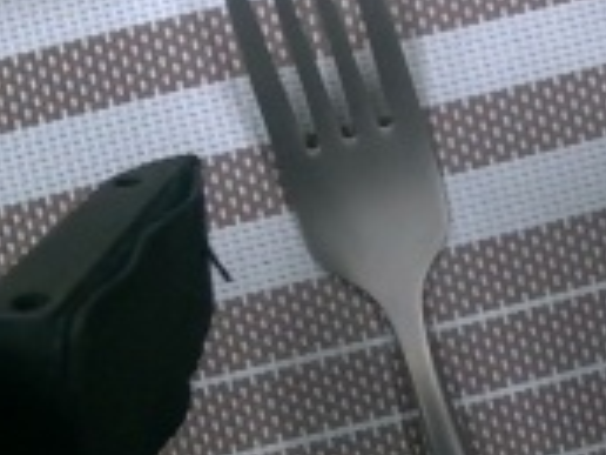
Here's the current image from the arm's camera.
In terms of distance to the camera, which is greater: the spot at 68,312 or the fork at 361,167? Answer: The fork at 361,167 is the farther one.
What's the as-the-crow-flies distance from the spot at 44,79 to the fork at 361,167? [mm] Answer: About 52 mm.
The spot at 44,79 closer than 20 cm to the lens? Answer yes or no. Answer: yes
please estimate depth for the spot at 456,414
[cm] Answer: That's 12.8 cm.
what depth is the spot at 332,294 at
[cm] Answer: About 12.7 cm.
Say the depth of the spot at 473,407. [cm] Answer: About 12.8 cm.
